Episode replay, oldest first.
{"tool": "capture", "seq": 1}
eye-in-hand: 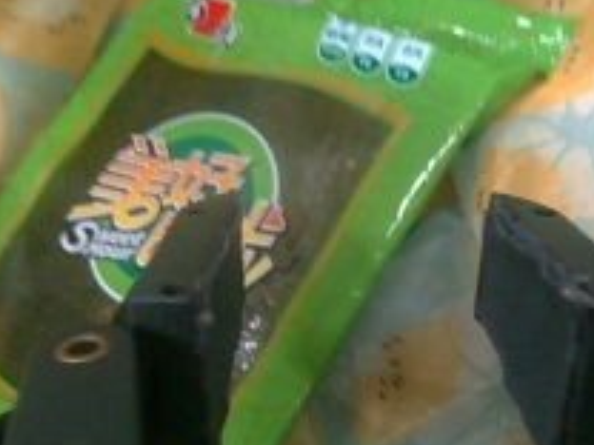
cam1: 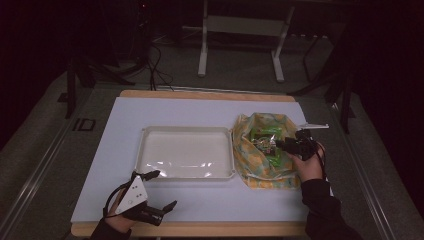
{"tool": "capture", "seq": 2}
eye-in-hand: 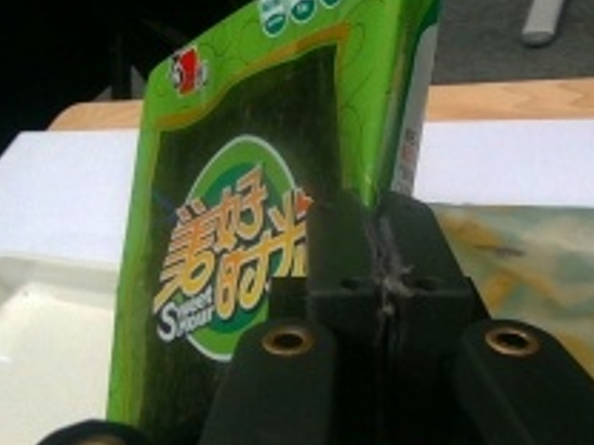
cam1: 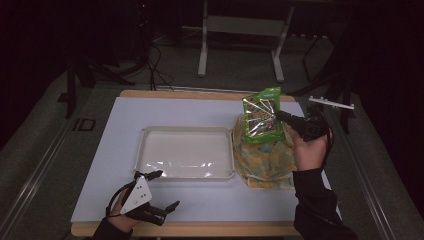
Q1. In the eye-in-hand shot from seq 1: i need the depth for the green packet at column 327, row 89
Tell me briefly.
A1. About 0.142 m.

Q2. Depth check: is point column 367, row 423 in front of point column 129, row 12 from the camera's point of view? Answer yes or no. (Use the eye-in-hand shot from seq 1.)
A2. yes

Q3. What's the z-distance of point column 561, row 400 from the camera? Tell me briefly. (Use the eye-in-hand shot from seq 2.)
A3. Maybe 0.062 m.

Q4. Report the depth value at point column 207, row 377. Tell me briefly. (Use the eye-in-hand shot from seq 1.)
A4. Looks like 0.075 m.

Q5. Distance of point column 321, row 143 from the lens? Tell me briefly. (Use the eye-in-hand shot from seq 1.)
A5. I'd say 0.137 m.

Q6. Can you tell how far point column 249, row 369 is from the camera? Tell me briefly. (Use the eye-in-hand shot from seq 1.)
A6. Maybe 0.122 m.

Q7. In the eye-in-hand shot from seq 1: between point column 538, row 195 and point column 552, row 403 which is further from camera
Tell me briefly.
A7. Point column 538, row 195 lies farther out.

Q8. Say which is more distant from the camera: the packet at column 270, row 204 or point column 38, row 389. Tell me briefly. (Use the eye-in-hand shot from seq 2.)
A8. The more distant is point column 38, row 389.

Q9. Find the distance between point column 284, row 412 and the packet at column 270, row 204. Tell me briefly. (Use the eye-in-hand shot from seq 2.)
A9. I get 0.086 m.

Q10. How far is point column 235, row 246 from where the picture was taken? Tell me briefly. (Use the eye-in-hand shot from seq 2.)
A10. It's 0.154 m away.

